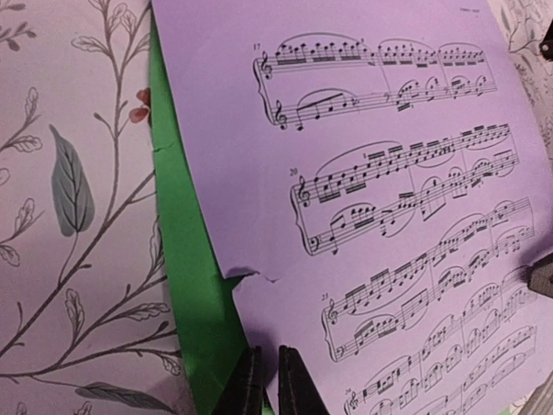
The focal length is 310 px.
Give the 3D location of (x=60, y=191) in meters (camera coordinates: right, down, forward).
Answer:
(-0.066, -0.005, 0.080)

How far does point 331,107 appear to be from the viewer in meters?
0.11

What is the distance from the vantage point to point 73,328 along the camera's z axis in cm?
7.9

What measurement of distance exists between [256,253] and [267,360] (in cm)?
3.9

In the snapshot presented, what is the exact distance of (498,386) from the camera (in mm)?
160

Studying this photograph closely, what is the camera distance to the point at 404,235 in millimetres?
125

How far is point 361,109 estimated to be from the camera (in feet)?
0.39

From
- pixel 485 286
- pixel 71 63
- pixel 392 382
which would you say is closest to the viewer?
pixel 71 63

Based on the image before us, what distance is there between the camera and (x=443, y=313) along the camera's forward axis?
0.13 m

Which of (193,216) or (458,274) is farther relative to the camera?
(458,274)

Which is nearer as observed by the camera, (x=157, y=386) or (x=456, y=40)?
(x=157, y=386)

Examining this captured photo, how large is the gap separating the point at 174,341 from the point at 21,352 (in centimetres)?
5.5

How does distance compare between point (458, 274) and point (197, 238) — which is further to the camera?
point (458, 274)

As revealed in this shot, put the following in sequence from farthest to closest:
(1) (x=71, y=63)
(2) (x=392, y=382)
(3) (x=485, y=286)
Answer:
1. (3) (x=485, y=286)
2. (2) (x=392, y=382)
3. (1) (x=71, y=63)

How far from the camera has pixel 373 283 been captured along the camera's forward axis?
118mm

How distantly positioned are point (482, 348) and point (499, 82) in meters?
0.18

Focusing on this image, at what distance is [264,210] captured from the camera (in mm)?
103

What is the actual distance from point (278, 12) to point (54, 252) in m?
0.12

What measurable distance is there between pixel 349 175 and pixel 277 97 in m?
0.04

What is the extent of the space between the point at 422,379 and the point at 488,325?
0.06 meters

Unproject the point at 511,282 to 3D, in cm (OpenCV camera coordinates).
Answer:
(15.4, 4.9, 16.1)

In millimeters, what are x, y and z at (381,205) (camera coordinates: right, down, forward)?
(42, -1, 120)

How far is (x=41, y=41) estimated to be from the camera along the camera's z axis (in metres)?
0.08
